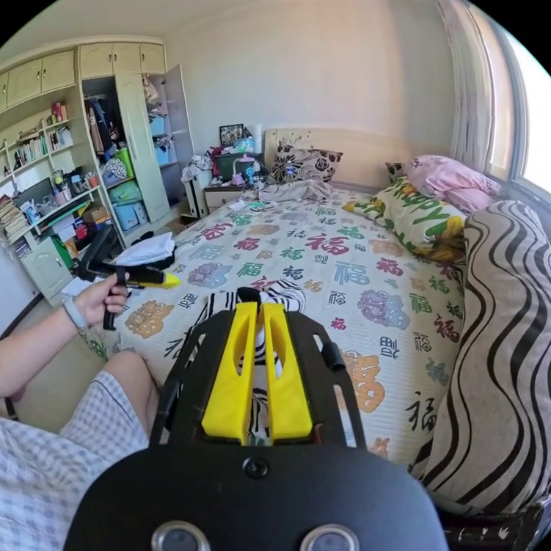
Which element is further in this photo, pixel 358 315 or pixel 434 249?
pixel 434 249

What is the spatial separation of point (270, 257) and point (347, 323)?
1.433 feet

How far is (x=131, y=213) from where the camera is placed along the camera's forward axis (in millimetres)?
2395

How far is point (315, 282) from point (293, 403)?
0.682 meters

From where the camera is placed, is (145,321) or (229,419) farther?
(145,321)

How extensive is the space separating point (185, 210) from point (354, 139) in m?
2.431

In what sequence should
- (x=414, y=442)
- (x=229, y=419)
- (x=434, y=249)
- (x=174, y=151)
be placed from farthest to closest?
(x=174, y=151), (x=434, y=249), (x=414, y=442), (x=229, y=419)

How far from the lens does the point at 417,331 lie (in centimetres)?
53.5

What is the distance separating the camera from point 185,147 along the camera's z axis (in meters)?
2.689

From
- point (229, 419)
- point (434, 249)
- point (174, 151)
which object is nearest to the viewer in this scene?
point (229, 419)

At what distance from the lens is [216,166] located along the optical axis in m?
2.221

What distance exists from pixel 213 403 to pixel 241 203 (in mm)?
1670

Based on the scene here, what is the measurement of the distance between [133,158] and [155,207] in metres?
0.780

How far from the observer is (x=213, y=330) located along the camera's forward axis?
0.093 meters

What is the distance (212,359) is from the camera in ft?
0.254

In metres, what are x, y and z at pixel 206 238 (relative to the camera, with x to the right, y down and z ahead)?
(-0.372, -0.208, 1.094)

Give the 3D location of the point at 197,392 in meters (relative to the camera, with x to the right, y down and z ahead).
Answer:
(-0.028, 0.041, 0.063)

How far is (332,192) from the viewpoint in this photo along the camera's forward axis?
1.763 m

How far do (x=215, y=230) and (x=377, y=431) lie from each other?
3.836ft

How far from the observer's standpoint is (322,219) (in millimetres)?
1239

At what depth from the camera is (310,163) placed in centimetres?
184.7

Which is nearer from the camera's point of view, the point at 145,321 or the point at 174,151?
the point at 145,321

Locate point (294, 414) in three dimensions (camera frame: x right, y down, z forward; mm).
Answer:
(7, 45, 58)
